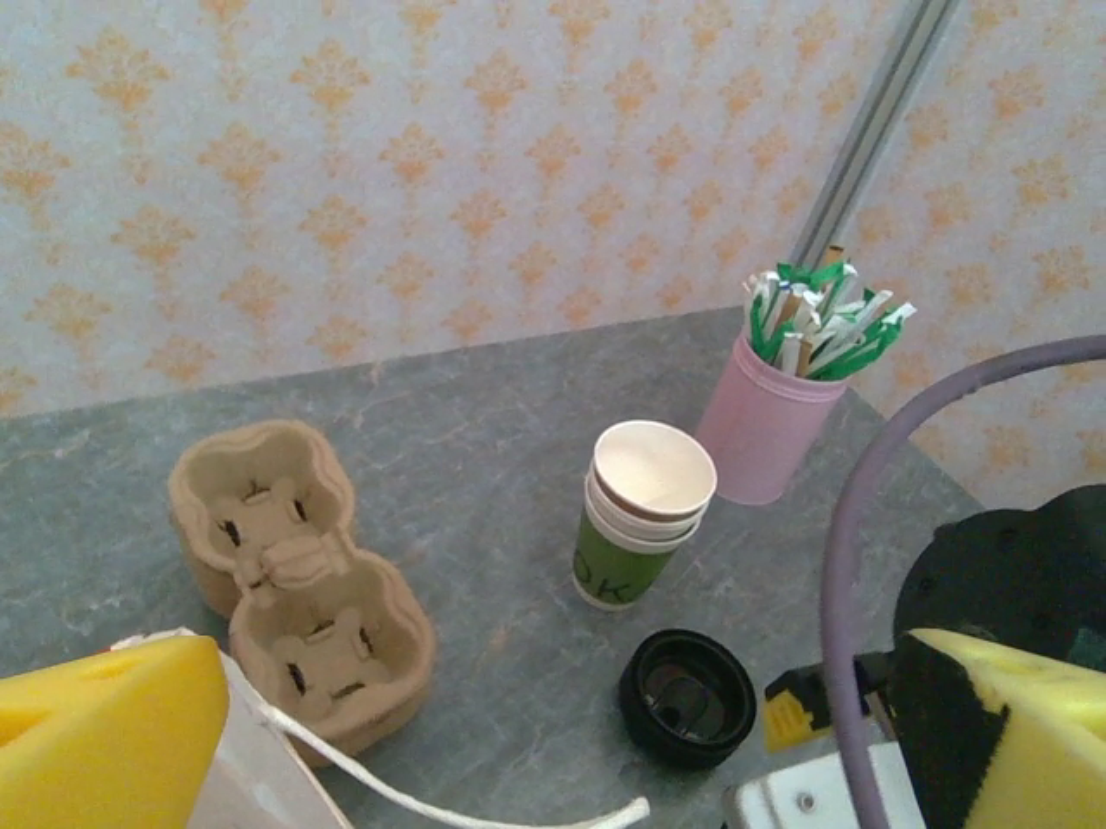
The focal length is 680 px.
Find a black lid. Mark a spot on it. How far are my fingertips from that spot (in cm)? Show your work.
Where the fingertips would meet: pixel (553, 667), depth ≈ 9.4 cm
Black lid: pixel (685, 691), depth ≈ 47.8 cm
Forward = object depth - fingertip depth = 47.8 - 9.4 = 38.4 cm
Right of the fingertips ≈ 9.8 cm
Down from the fingertips ≈ 16.0 cm
Straight-line distance = sqrt(forward^2 + right^2 + down^2) = sqrt(38.4^2 + 9.8^2 + 16.0^2) = 42.7 cm
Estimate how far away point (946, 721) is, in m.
0.081
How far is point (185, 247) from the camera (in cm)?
56.2
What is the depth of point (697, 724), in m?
0.462
